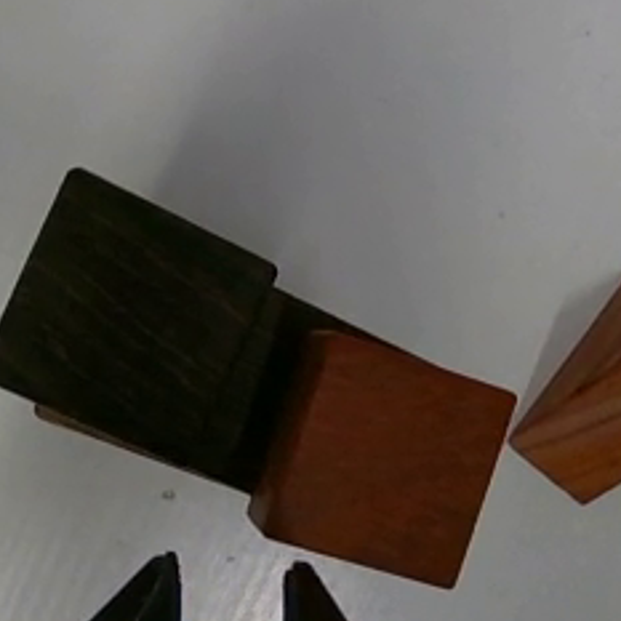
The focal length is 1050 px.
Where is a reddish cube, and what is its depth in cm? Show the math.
Location: (379, 457)
Opposite edges: (279, 422), (486, 493)
Size in pixels = sqrt((486 - 279)**2 + (493 - 422)**2) = 219 px
Real size ~ 3.1 cm
Distance from the camera = focal length * real size / size in pixels = 1050 * 3.1 / 219 = 14.9 cm
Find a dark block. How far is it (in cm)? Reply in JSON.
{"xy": [139, 323], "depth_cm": 13.5}
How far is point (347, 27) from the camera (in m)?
0.253
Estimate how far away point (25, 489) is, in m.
0.252
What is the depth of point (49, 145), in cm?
24.3
